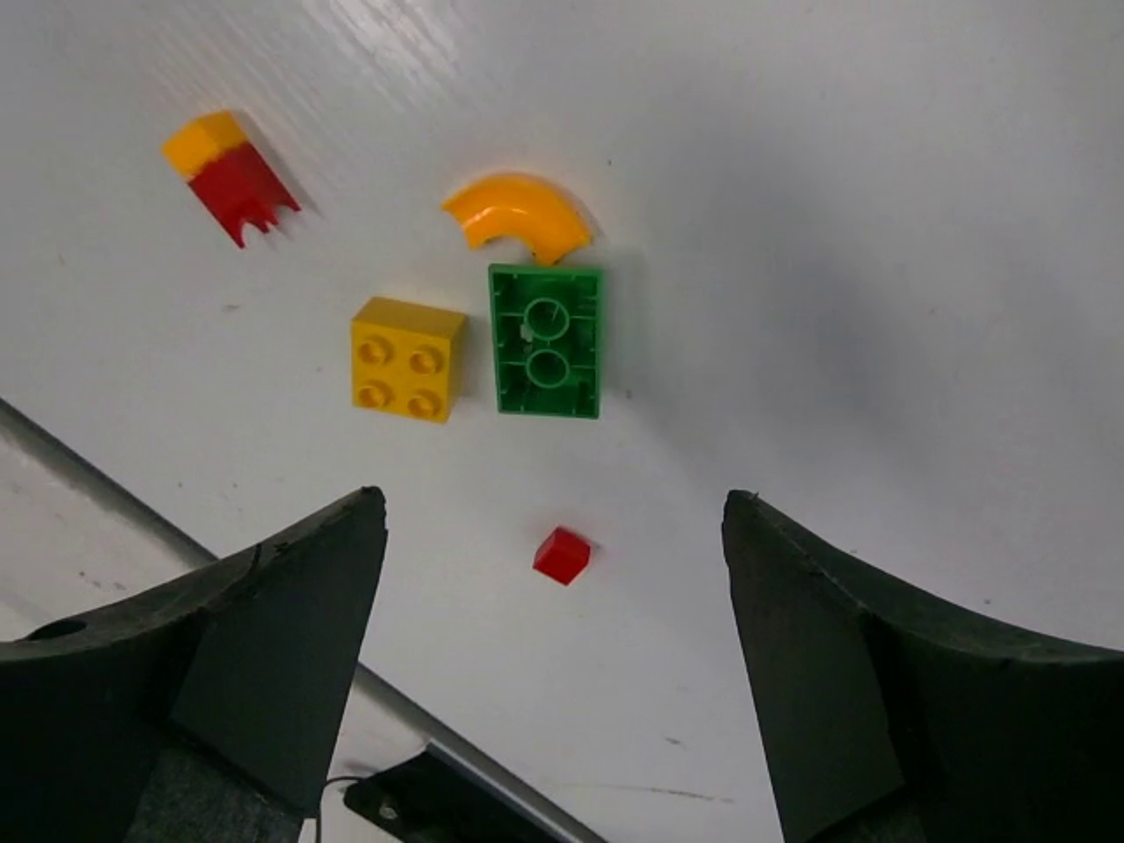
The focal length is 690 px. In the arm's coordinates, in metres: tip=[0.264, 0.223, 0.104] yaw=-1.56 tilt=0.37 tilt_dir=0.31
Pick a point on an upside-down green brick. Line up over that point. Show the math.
Upside-down green brick: at (548, 338)
Where the gripper would land: (586, 368)
Offset right in the image ≈ -0.010 m
Offset up in the image ≈ 0.010 m
Image right, in the arm's axes = (cos(yaw), sin(yaw)) = (cos(-1.56), sin(-1.56)) = (0.011, -1.000)
Image up, in the arm's axes = (-sin(yaw), cos(yaw)) = (1.000, 0.011)
Move = offset right * image right + offset up * image up = -0.010 * (0.011, -1.000) + 0.010 * (1.000, 0.011) = (0.010, 0.010) m
Goal = tip + move = (0.264, 0.223) + (0.010, 0.010) = (0.274, 0.233) m
Distance to move = sqrt(0.010^2 + 0.010^2) = 0.014 m
Lined up before moving (within 0.02 m)? 0.014 < 0.02, so yes
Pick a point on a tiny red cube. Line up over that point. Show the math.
Tiny red cube: at (561, 555)
Where the gripper would land: (586, 368)
Offset right in the image ≈ -0.011 m
Offset up in the image ≈ -0.087 m
Image right, in the arm's axes = (cos(yaw), sin(yaw)) = (cos(-1.56), sin(-1.56)) = (0.011, -1.000)
Image up, in the arm's axes = (-sin(yaw), cos(yaw)) = (1.000, 0.011)
Move = offset right * image right + offset up * image up = -0.011 * (0.011, -1.000) + (-0.087) * (1.000, 0.011) = (-0.087, 0.010) m
Goal = tip + move = (0.264, 0.223) + (-0.087, 0.010) = (0.177, 0.233) m
Distance to move = sqrt((-0.087)^2 + 0.010^2) = 0.088 m
Lined up before moving (within 0.02 m)? 0.088 >= 0.02, so no
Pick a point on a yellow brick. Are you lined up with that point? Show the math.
Yellow brick: at (408, 359)
Where the gripper would land: (586, 368)
Offset right in the image ≈ -0.054 m
Offset up in the image ≈ 0.001 m
Image right, in the arm's axes = (cos(yaw), sin(yaw)) = (cos(-1.56), sin(-1.56)) = (0.011, -1.000)
Image up, in the arm's axes = (-sin(yaw), cos(yaw)) = (1.000, 0.011)
Move = offset right * image right + offset up * image up = -0.054 * (0.011, -1.000) + 0.001 * (1.000, 0.011) = (0.000, 0.054) m
Goal = tip + move = (0.264, 0.223) + (0.000, 0.054) = (0.264, 0.277) m
Distance to move = sqrt(0.000^2 + 0.054^2) = 0.054 m
Lined up (within 0.02 m)? 0.054 >= 0.02, so no
